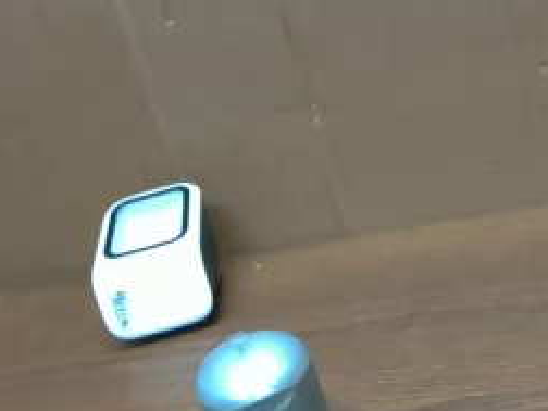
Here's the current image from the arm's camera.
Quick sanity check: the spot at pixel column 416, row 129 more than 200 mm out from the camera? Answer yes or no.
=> Yes
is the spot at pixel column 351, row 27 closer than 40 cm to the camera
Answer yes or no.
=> No
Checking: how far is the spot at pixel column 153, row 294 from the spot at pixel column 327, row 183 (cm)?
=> 18.9 cm
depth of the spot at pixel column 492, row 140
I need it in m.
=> 0.582 m
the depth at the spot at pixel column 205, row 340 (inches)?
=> 21.6 in
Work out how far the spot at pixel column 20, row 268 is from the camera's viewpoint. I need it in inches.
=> 30.8 in
